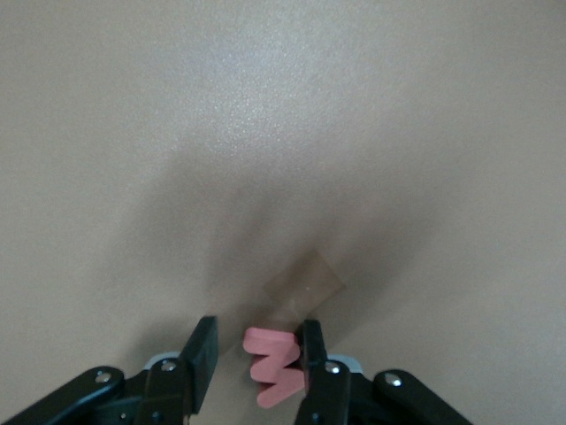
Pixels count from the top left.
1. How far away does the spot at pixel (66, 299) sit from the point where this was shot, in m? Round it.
0.15
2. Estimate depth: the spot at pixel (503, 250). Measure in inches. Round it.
6
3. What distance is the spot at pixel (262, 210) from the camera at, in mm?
149
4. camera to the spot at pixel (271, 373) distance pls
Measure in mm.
150
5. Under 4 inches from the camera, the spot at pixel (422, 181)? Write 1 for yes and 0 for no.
0
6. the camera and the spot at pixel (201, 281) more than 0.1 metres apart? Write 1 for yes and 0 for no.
1
